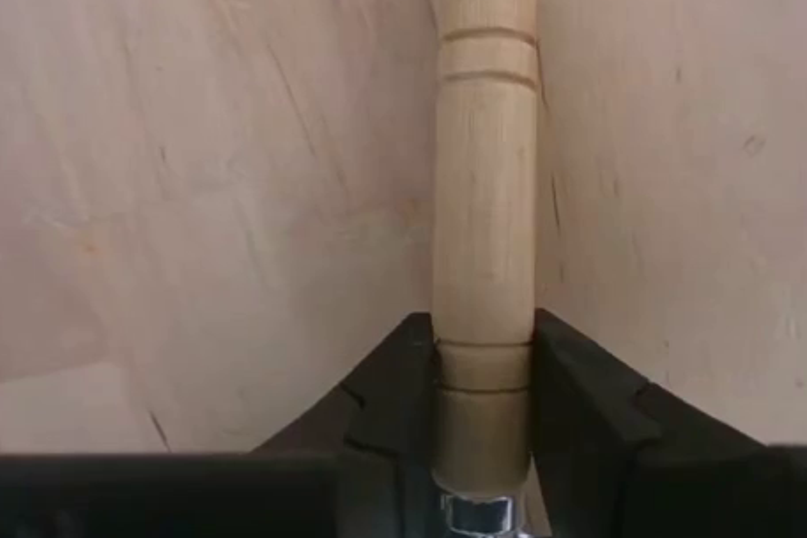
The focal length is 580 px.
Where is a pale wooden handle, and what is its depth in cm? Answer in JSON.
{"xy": [489, 57], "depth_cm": 9.6}
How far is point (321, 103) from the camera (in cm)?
11.9
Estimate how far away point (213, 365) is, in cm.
13.3
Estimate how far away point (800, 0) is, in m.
0.104
